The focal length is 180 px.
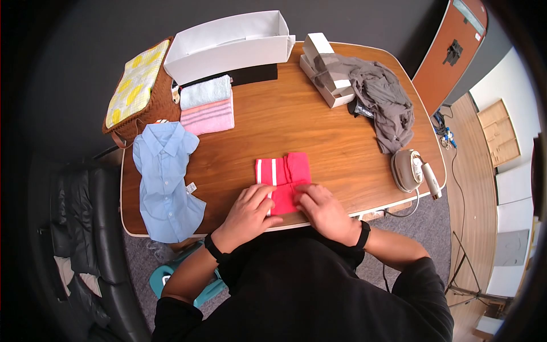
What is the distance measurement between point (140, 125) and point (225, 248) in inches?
17.22

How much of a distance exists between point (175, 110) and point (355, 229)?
2.041 ft

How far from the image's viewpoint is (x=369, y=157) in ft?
1.624

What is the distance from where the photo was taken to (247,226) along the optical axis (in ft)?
1.207

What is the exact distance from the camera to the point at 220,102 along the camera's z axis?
50.8 cm

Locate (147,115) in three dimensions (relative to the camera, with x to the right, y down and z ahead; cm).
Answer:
(-37.5, -17.4, 36.8)

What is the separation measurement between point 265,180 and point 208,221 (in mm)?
201

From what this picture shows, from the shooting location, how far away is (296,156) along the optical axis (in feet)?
1.533

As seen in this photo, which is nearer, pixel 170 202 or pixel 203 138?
pixel 170 202

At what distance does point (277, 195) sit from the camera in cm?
44.3

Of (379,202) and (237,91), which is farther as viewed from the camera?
(237,91)

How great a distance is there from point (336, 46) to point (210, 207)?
2.774 ft

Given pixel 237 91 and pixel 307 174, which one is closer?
pixel 307 174

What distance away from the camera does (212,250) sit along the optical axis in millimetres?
344

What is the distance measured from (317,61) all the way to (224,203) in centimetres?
52.4

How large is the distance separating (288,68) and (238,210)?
52.8cm

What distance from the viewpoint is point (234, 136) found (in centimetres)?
51.0

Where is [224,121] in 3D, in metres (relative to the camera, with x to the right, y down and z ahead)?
(-0.164, -0.164, 0.488)

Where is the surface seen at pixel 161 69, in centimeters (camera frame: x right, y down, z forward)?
(-36.3, -33.1, 37.0)

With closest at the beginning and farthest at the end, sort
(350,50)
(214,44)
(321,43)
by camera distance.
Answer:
1. (321,43)
2. (214,44)
3. (350,50)

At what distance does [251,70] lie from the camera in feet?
1.587

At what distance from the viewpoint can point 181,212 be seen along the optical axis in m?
0.446

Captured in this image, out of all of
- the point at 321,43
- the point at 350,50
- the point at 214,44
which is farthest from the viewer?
the point at 350,50
